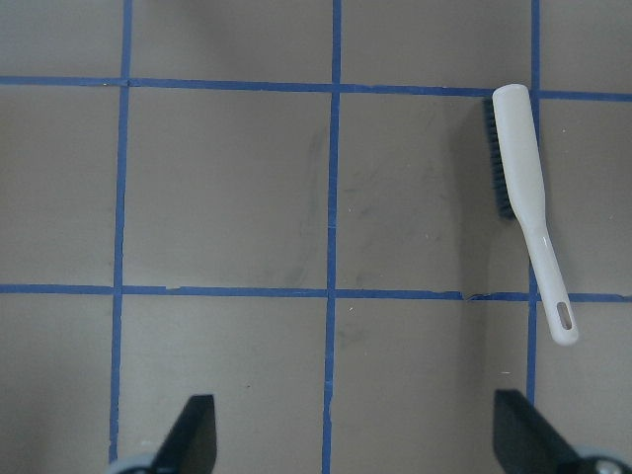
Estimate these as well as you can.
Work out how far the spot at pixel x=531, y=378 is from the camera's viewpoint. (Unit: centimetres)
54.0cm.
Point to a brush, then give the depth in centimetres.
x=523, y=187, 48.7cm
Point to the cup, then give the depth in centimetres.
I can't spot any cup.
